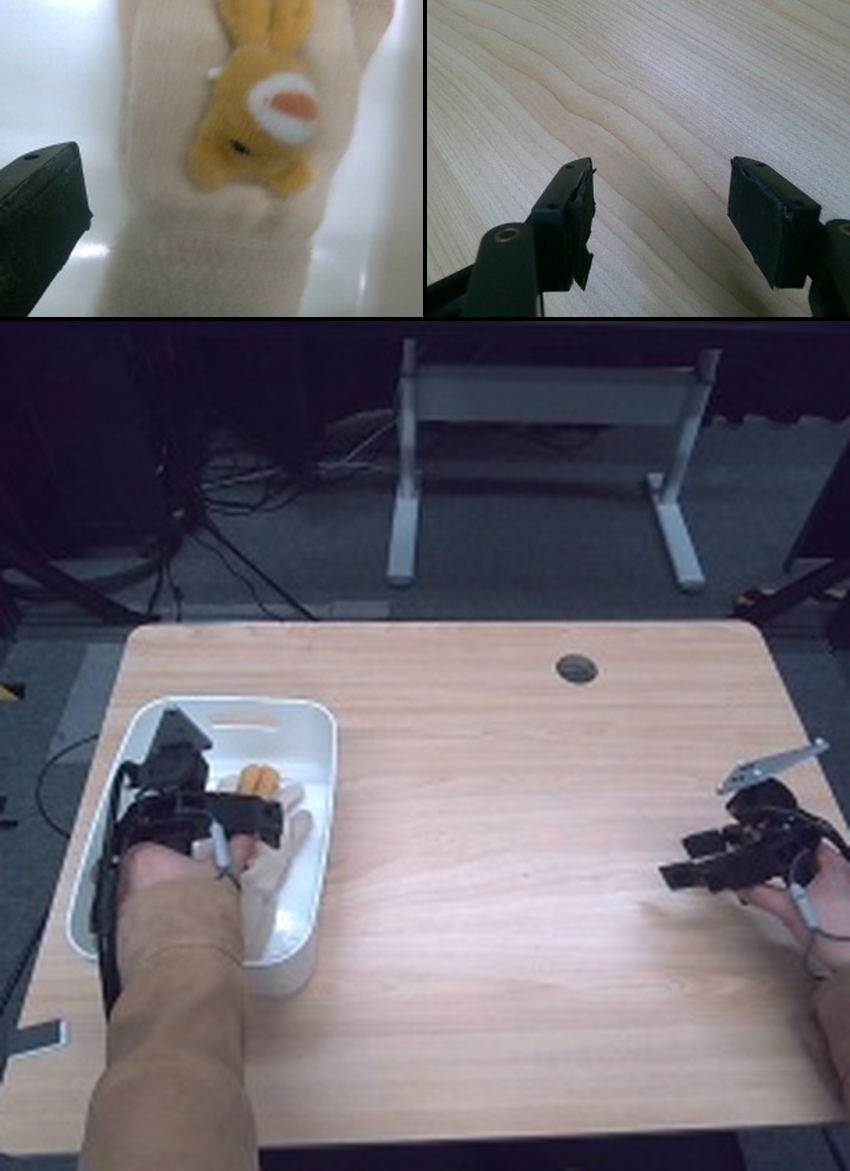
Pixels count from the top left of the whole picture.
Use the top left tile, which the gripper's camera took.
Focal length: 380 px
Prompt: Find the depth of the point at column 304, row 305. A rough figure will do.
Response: Judging by eye, the point at column 304, row 305 is 18 centimeters from the camera.

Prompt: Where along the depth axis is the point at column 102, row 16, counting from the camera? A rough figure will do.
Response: In camera coordinates, the point at column 102, row 16 has a depth of 15 centimeters.

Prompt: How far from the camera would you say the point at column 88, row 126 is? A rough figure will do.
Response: The range from the camera to the point at column 88, row 126 is 15 centimeters.

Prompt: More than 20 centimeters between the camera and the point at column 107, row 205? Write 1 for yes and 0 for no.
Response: 0

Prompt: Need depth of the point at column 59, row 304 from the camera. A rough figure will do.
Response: The point at column 59, row 304 is at a depth of 16 centimeters.

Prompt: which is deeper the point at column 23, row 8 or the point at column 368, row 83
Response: Of the point at column 23, row 8 and the point at column 368, row 83, the one with the larger depth is the point at column 368, row 83.

